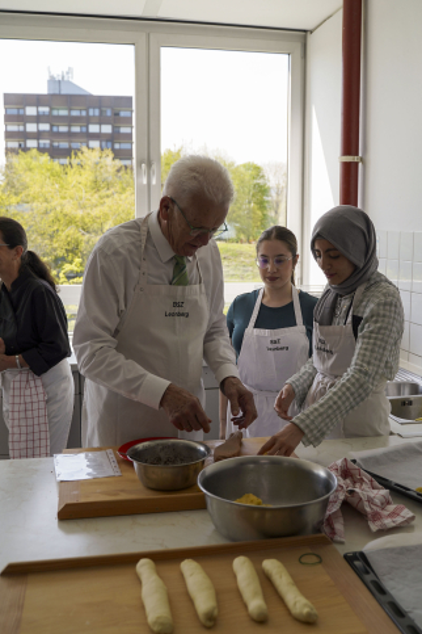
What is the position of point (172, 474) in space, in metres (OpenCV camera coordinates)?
(-0.09, 0.35, 1.45)

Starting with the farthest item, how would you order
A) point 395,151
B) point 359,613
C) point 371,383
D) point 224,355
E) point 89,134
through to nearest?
point 89,134 → point 395,151 → point 224,355 → point 371,383 → point 359,613

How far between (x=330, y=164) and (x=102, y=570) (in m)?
3.19

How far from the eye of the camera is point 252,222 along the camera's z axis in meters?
4.35

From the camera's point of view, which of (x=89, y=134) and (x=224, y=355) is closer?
(x=224, y=355)

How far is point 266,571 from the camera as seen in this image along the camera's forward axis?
1.13m

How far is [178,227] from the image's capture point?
184 cm

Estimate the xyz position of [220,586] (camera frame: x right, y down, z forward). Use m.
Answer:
(0.02, 0.47, 1.11)

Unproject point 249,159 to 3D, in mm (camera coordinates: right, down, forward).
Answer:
(260, -1052, 4302)

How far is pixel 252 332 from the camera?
2.79 meters

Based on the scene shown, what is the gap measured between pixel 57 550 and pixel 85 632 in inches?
10.9

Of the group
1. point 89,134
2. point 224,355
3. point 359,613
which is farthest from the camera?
point 89,134

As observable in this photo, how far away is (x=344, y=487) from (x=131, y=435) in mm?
816

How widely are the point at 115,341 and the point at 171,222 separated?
0.38 meters

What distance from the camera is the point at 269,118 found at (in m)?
4.31

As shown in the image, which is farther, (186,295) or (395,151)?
(395,151)

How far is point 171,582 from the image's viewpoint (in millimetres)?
1127

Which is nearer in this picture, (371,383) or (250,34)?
(371,383)

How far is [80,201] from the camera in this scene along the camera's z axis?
4.08 m

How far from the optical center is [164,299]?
1.97m

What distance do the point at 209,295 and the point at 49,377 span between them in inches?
43.9

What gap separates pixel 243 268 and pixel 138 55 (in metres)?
1.49

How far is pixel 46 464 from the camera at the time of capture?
1.71 metres
